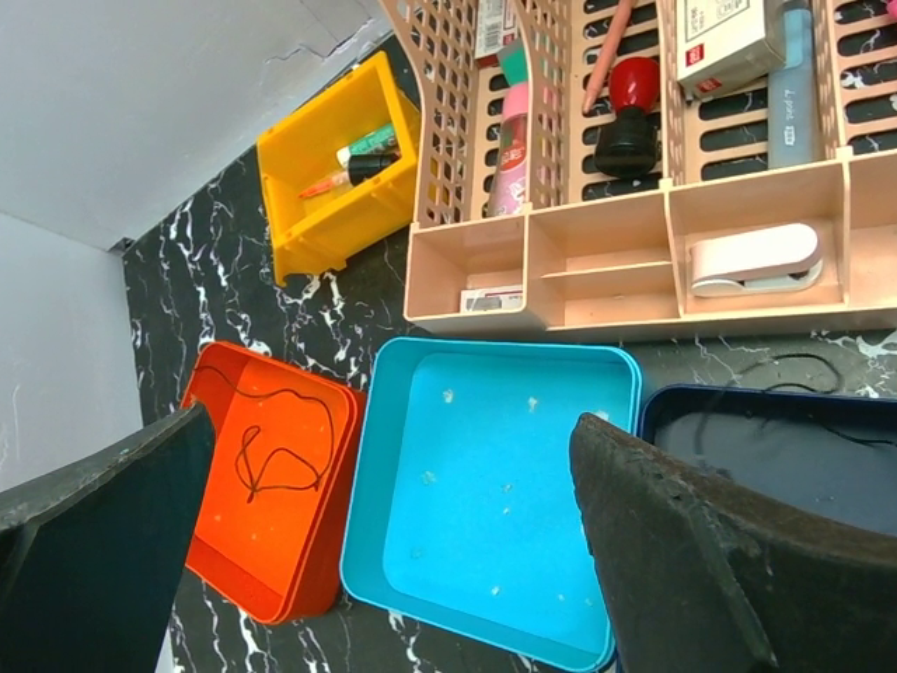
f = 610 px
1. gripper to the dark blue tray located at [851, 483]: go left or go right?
Right.
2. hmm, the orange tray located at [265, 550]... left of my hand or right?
Left.
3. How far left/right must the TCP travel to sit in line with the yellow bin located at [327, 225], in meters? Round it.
Left by 0.05 m.
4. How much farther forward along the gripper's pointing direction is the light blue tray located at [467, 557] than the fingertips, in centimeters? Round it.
Approximately 8 cm.
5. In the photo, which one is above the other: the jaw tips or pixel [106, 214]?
Pixel [106, 214].
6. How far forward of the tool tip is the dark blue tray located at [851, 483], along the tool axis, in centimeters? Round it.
Approximately 7 cm.
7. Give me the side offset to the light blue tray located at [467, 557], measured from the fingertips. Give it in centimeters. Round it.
Right by 5 cm.
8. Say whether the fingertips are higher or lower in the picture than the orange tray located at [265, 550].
Higher.
